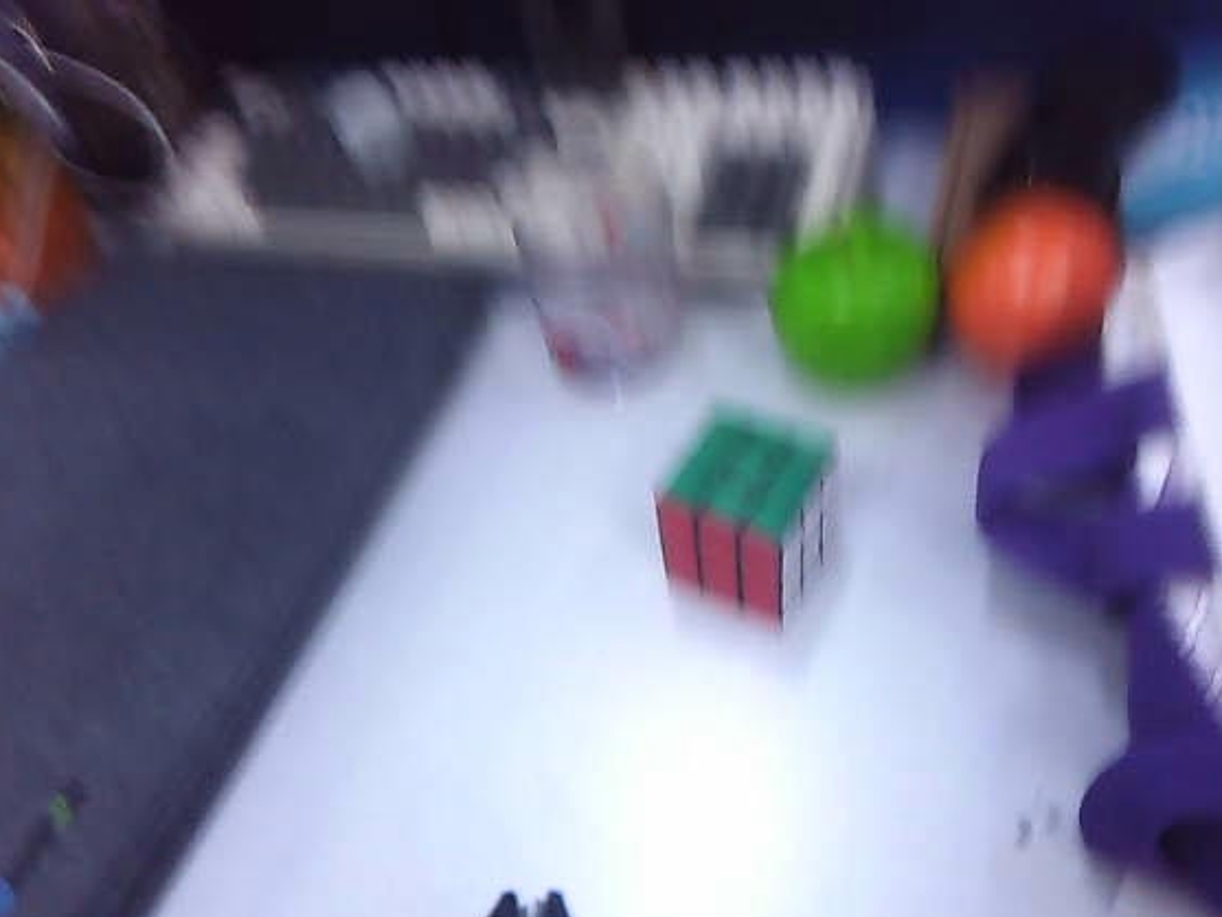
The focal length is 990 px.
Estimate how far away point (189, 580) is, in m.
0.464
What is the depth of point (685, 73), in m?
0.650
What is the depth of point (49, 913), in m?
0.358
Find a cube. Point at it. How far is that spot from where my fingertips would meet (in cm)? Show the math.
Where the fingertips would meet: at (529, 911), depth ≈ 9.6 cm
Cube: at (744, 505), depth ≈ 39.6 cm
Ahead = object depth − fingertip depth = 39.6 − 9.6 = 30.0 cm
Right of the fingertips ≈ 5.8 cm
Down from the fingertips ≈ -4.4 cm
Total distance = √(ahead² + right² + down²) = √(30.0² + 5.8² + (-4.4)²) = 30.9 cm
